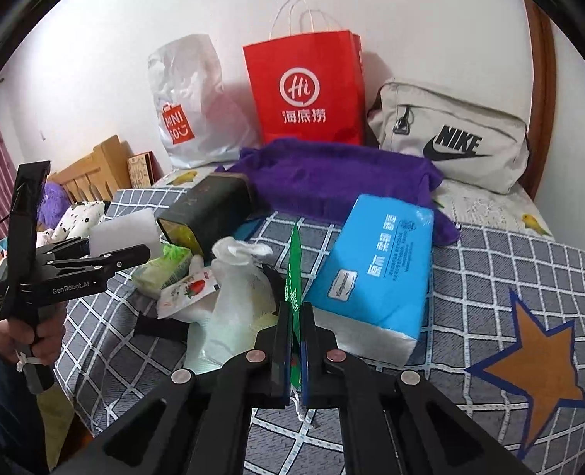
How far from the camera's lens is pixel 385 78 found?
443 millimetres

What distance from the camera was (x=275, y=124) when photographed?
49.5cm

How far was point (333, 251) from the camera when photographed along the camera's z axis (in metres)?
0.199

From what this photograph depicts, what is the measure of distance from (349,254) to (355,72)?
1.266ft

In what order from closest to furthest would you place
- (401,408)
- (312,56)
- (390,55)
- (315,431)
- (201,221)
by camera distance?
(401,408) < (315,431) < (201,221) < (312,56) < (390,55)

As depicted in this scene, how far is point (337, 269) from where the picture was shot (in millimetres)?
180

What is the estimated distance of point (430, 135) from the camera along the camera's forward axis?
1.158ft

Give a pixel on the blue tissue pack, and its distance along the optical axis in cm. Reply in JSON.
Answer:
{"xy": [379, 263], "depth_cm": 17.6}

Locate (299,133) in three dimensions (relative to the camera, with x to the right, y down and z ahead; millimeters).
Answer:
(15, -228, 487)

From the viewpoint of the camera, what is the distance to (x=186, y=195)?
30.6cm

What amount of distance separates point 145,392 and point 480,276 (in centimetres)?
37.6

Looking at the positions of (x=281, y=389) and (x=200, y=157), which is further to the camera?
(x=200, y=157)

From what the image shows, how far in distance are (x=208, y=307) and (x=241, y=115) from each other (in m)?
0.473

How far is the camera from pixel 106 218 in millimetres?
467

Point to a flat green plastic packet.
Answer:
(295, 263)

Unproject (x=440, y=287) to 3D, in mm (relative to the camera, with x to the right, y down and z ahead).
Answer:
(153, 51, 209)

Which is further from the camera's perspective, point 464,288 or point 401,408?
point 464,288

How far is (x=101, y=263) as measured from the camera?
15.2 cm

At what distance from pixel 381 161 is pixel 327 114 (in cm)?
14.4
